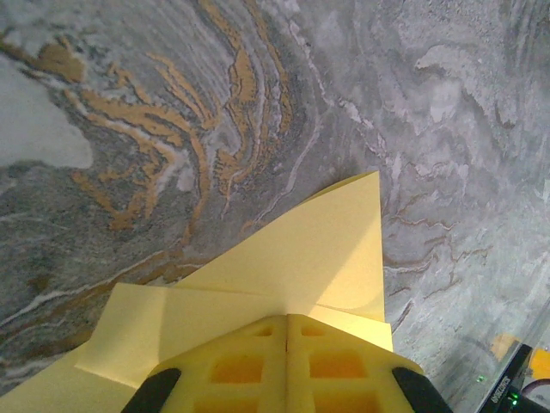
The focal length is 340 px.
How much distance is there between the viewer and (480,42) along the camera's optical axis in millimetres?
135

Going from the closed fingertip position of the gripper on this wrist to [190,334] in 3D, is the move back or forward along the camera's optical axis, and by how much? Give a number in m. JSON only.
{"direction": "back", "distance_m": 0.021}

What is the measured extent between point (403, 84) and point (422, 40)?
0.053 ft

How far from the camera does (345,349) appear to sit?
7.1cm

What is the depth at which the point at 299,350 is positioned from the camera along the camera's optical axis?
70 mm

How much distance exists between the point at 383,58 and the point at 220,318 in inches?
3.24

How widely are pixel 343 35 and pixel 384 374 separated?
2.99 inches

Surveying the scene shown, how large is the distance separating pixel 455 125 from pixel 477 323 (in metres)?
0.170

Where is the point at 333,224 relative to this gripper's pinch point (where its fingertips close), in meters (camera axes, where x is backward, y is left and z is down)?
(-0.003, -0.014, -0.030)

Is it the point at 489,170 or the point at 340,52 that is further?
the point at 489,170

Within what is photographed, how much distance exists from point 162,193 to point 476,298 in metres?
0.229

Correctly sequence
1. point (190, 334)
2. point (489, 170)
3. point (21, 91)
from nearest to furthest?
point (21, 91) < point (190, 334) < point (489, 170)

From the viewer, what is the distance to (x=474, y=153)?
0.519 feet

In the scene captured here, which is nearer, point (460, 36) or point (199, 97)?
point (199, 97)

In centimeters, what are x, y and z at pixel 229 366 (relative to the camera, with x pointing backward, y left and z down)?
(-7.1, 1.0, 3.4)

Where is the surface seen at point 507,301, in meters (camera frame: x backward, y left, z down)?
(-0.292, -0.200, 0.083)

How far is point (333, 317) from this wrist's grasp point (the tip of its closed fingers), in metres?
0.020

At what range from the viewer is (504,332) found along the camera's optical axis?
31.3 cm

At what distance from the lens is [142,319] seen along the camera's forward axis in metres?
0.064

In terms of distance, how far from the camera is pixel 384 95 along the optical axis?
100mm

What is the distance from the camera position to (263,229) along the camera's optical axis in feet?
0.263

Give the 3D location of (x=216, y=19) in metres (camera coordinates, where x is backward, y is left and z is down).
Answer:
(-0.061, 0.011, -0.034)

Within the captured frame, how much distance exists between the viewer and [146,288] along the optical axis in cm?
6.3

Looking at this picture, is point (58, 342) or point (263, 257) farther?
point (263, 257)

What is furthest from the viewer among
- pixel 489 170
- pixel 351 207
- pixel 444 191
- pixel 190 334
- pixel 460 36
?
pixel 489 170

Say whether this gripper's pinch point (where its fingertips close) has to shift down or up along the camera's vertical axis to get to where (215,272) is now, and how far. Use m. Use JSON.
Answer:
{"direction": "up", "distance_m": 0.021}

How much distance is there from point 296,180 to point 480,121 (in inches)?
4.63
